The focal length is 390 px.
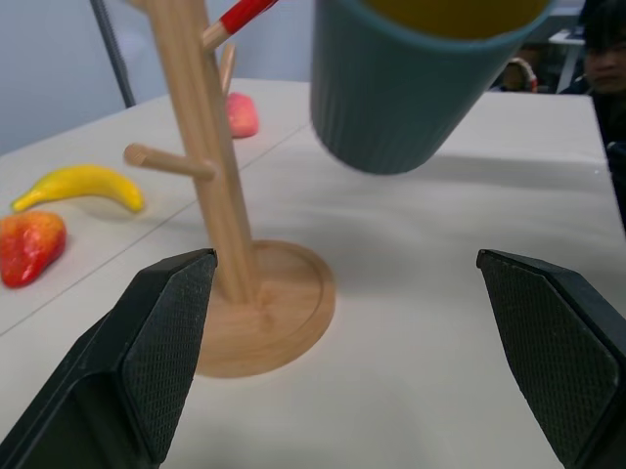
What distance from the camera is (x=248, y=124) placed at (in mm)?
550

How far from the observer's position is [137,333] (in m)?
0.06

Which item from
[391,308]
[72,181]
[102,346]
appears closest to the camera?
[102,346]

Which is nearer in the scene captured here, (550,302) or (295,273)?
(550,302)

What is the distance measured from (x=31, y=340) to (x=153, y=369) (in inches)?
10.52

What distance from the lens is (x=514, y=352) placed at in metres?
0.09

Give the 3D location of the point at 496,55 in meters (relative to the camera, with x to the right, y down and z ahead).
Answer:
(0.060, -0.060, 0.126)

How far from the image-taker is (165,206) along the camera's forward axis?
40.4cm

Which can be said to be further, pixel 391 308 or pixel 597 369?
pixel 391 308

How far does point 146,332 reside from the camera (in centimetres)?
6.4

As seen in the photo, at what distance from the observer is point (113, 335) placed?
0.203ft

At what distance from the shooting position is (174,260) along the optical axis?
0.09 meters

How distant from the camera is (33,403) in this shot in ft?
0.18

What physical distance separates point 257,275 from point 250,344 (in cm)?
5.2

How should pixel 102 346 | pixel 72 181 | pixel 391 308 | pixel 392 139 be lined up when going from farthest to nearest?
pixel 72 181 → pixel 391 308 → pixel 392 139 → pixel 102 346

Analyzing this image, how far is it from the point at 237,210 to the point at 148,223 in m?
0.19

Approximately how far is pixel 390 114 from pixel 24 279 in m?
0.32

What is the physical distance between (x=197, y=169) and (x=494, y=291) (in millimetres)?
156

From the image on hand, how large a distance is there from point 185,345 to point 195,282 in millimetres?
15

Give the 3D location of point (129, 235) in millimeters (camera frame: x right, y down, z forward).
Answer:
(-173, 0, 363)

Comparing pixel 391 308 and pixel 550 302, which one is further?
pixel 391 308

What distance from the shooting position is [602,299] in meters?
0.07

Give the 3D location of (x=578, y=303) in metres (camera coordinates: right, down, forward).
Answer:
(0.048, 0.012, 0.069)
